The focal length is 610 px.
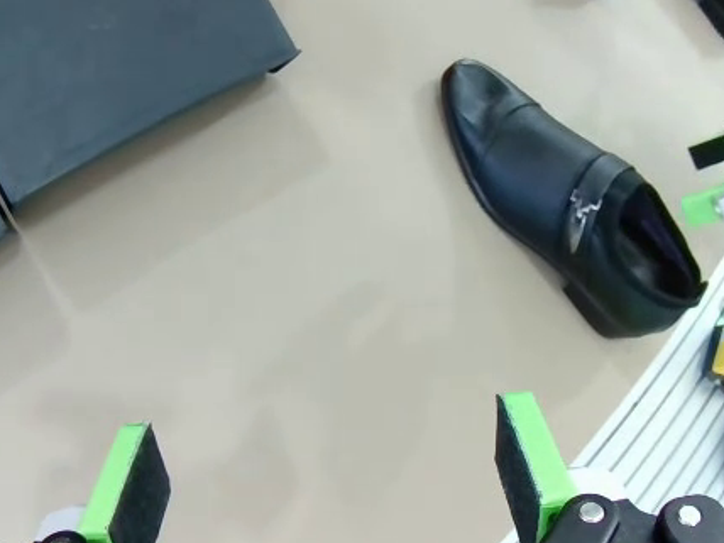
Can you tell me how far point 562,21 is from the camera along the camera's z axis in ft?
1.904

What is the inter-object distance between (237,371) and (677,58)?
61.1cm

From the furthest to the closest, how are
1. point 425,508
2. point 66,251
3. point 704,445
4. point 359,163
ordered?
point 704,445 → point 359,163 → point 425,508 → point 66,251

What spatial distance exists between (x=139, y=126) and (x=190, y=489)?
0.760 feet

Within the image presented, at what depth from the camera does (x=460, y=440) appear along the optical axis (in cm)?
43.7

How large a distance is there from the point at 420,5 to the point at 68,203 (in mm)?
349

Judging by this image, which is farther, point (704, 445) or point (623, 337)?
point (704, 445)

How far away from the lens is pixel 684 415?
692mm

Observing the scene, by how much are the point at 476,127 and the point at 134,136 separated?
0.859 ft

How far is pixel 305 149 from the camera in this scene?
0.448 metres

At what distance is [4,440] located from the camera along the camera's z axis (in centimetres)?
33.3

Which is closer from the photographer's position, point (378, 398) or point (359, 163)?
point (378, 398)

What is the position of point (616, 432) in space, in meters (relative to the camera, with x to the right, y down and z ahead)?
(0.295, 0.185, 0.652)

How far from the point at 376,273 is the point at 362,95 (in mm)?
145

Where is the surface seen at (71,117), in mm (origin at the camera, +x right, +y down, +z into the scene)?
(-172, -91, 329)

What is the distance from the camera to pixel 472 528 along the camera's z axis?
1.391ft

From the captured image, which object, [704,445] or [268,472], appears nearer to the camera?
[268,472]

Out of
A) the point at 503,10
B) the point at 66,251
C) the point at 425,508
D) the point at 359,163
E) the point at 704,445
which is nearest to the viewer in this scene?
the point at 66,251

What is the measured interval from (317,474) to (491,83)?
0.331m

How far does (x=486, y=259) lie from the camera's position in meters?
0.479

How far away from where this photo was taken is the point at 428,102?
0.496 meters

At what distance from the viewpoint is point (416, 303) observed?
1.476 feet

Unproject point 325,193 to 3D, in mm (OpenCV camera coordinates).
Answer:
(-26, -57, 446)
